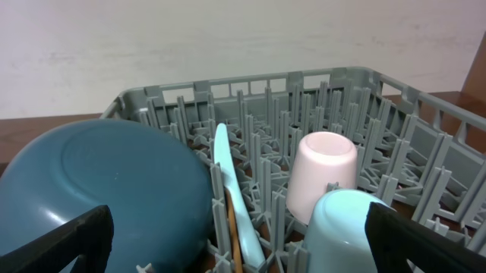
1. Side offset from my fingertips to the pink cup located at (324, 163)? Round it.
Right by 8 centimeters.
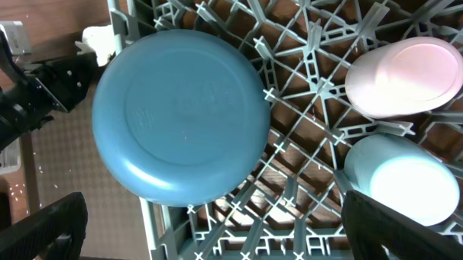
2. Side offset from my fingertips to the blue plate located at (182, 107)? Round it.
Left by 3 centimeters.
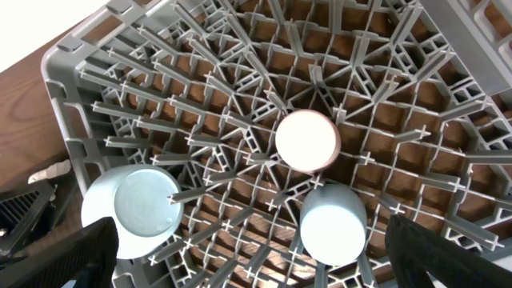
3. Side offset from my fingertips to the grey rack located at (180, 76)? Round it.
Left by 10 centimeters.
